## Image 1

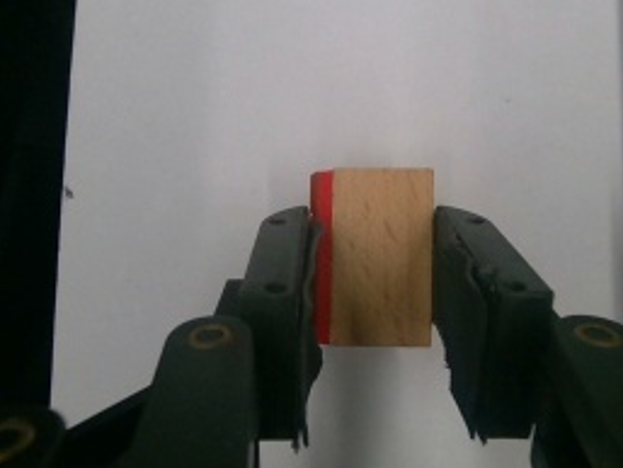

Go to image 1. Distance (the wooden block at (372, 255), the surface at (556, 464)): 41 mm
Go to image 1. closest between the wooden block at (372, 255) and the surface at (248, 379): the surface at (248, 379)
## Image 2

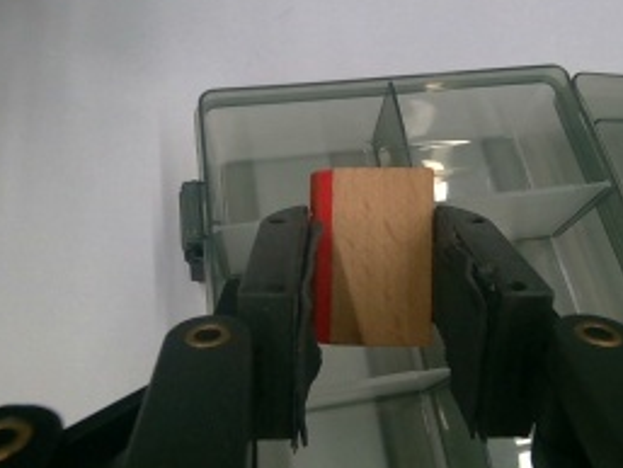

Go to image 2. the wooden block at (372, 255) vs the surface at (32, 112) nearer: the wooden block at (372, 255)
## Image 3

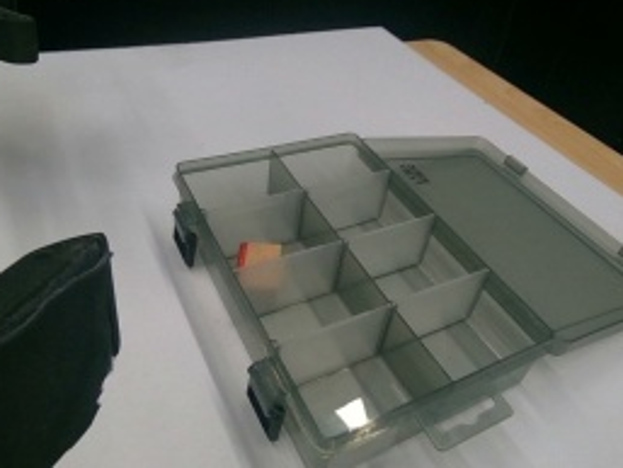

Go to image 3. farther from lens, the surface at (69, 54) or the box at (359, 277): the surface at (69, 54)
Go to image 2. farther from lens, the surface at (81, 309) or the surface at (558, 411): the surface at (81, 309)
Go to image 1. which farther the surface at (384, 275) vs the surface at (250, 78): the surface at (250, 78)
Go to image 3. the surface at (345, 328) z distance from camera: 248 mm
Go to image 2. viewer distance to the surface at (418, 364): 182 mm
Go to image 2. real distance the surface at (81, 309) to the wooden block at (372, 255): 132 mm
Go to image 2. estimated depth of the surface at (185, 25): 234 mm
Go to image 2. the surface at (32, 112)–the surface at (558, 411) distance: 215 mm
